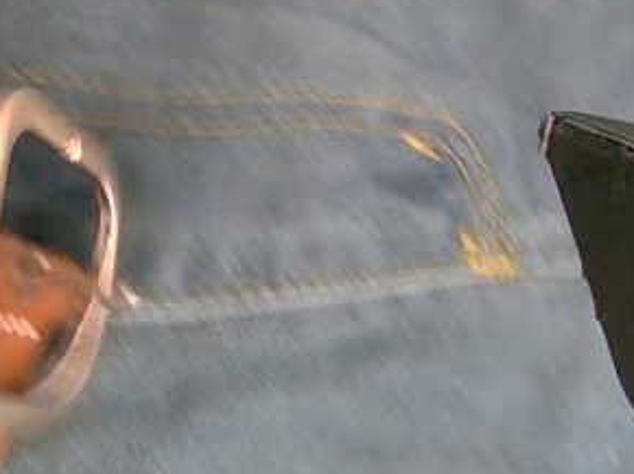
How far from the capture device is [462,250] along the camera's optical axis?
0.195 meters

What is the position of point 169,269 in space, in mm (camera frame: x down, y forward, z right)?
(6, 149, -26)

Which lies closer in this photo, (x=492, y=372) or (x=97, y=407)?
(x=97, y=407)

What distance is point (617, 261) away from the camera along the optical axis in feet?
0.305

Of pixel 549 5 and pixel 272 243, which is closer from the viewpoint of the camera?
pixel 272 243

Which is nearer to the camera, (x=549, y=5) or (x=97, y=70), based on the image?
(x=97, y=70)

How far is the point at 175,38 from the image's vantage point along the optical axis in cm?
15.3

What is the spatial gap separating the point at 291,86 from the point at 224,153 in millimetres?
22

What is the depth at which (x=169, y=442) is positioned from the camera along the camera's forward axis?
149 mm

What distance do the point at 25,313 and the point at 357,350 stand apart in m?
0.072

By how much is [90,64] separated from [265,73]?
0.125 ft

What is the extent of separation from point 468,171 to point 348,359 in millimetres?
53

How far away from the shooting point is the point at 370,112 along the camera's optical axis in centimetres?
18.3

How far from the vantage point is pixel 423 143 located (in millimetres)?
190

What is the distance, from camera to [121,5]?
146mm

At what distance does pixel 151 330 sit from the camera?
147mm

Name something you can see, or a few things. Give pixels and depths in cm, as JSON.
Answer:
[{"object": "silver metal buckle", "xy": [47, 247], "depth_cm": 13.6}]

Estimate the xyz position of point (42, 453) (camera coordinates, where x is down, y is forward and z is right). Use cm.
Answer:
(3.5, 13.6, -4.4)
